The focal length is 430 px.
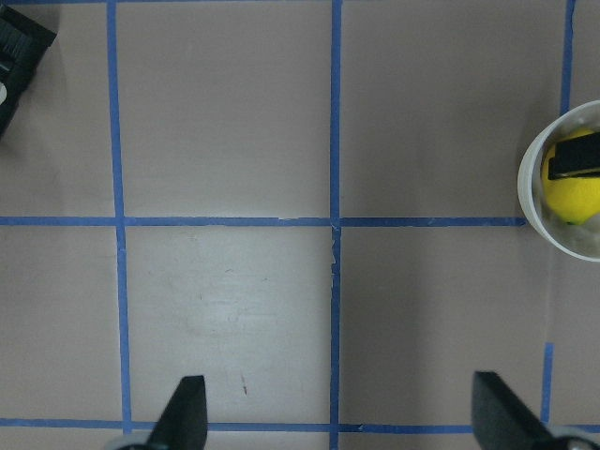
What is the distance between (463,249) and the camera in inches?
18.87

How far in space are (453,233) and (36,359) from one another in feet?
1.63

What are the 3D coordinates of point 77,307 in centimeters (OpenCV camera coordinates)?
(-25.7, 9.3, 49.5)

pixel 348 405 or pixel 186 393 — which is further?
pixel 348 405

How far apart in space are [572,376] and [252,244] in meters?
0.39

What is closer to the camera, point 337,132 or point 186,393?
point 186,393

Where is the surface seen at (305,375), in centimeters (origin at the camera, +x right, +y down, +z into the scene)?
(0.3, 17.0, 49.7)

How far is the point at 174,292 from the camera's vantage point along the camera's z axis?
0.49m

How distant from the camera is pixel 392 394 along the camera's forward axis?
0.50 m

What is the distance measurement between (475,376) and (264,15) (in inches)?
16.87

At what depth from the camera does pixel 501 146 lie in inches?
18.39

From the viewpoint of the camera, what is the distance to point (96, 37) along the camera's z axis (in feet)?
1.52

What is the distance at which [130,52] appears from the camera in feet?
1.53

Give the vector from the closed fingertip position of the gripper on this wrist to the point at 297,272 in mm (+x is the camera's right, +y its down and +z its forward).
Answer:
(-18, -6, 326)

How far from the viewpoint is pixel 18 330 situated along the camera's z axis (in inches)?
19.67

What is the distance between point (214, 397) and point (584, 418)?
42.6cm

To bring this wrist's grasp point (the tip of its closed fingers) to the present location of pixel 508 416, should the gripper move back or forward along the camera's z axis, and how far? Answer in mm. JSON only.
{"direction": "back", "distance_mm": 42}

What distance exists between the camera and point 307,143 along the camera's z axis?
0.47 meters

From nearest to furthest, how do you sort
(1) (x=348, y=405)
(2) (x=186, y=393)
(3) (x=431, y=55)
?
(2) (x=186, y=393), (3) (x=431, y=55), (1) (x=348, y=405)

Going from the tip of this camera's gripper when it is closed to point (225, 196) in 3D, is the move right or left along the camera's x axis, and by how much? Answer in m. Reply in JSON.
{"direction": "left", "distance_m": 0.097}

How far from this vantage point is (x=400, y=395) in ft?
1.63

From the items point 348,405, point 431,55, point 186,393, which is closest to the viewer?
point 186,393

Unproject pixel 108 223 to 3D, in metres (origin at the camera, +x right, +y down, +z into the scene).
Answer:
(-0.216, -0.004, 0.485)

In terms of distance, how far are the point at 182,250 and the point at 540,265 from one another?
39.7cm

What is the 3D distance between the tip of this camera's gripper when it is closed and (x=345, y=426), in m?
0.39

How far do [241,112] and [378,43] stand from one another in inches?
6.40
